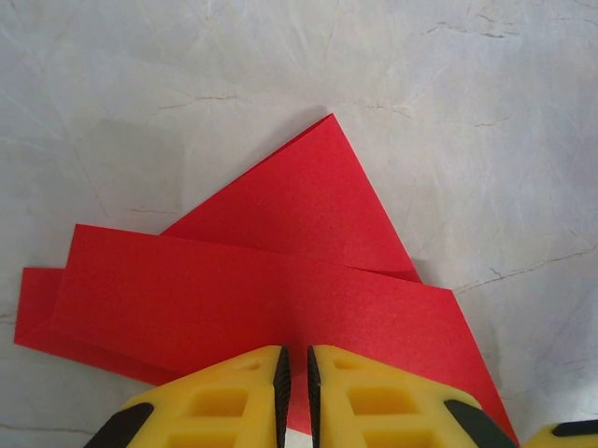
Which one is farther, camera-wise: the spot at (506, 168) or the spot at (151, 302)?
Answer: spot at (506, 168)
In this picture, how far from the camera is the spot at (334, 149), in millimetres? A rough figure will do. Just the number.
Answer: 90
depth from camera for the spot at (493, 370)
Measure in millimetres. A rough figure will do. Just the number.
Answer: 135
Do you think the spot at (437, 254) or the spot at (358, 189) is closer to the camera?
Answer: spot at (358, 189)
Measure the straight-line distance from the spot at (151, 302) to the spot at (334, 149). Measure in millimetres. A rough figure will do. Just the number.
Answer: 54
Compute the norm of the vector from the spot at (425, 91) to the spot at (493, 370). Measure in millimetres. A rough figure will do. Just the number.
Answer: 104
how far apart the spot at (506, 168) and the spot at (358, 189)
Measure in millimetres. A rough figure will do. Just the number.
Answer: 64
